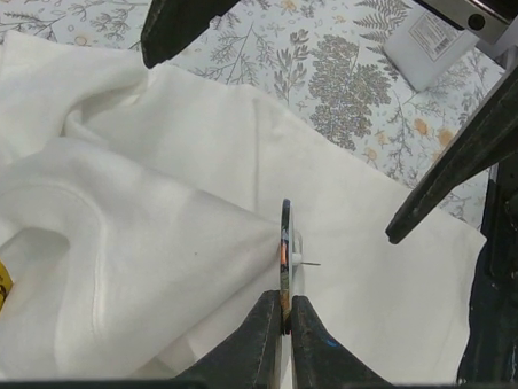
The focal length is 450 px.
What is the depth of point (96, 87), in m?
0.35
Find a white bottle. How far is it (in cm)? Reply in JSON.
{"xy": [425, 45], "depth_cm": 50.4}
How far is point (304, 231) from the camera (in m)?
0.42
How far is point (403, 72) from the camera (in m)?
0.54
